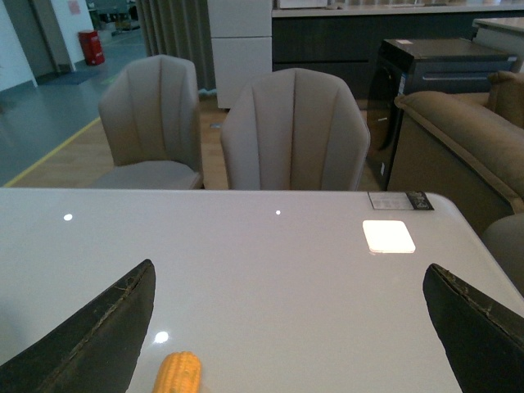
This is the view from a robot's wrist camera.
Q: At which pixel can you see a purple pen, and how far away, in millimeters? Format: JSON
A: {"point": null, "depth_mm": null}
